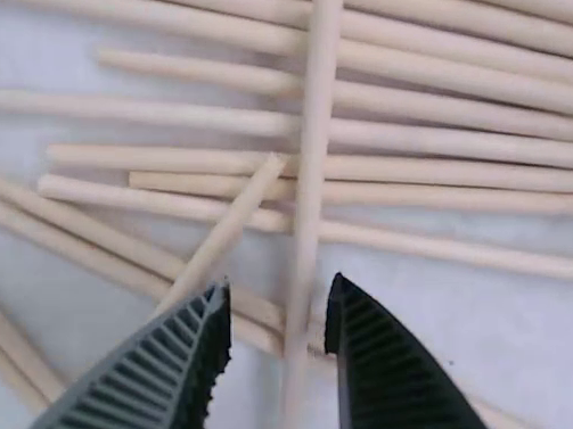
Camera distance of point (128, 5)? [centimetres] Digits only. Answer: 11.8
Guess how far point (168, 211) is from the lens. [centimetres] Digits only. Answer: 13.4
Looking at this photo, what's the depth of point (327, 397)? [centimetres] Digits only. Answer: 15.3
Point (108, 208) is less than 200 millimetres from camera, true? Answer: yep
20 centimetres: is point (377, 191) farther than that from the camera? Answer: nope
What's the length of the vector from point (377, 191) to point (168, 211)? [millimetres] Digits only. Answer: 54
